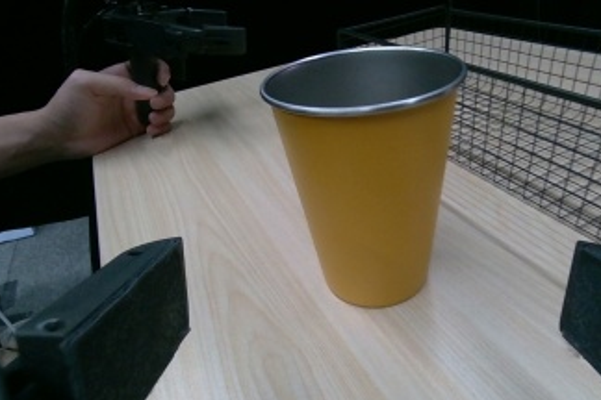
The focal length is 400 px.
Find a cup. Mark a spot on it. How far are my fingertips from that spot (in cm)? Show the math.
Where the fingertips would meet: pixel (365, 245), depth ≈ 11.2 cm
Cup: pixel (384, 202), depth ≈ 16.4 cm
Ahead = object depth - fingertip depth = 16.4 - 11.2 = 5.2 cm
Right of the fingertips ≈ 1.2 cm
Down from the fingertips ≈ -1.4 cm
Distance = sqrt(ahead^2 + right^2 + down^2) = sqrt(5.2^2 + 1.2^2 + (-1.4)^2) = 5.5 cm
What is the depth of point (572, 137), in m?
0.336
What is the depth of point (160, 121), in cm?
43.2
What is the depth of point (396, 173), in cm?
15.6
